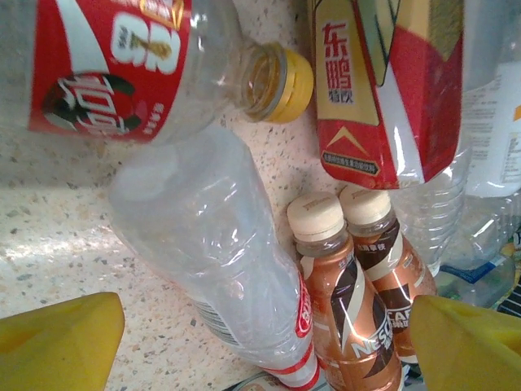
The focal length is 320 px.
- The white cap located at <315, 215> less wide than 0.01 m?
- No.
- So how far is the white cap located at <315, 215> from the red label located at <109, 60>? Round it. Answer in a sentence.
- The distance of the white cap located at <315, 215> from the red label located at <109, 60> is about 0.13 m.
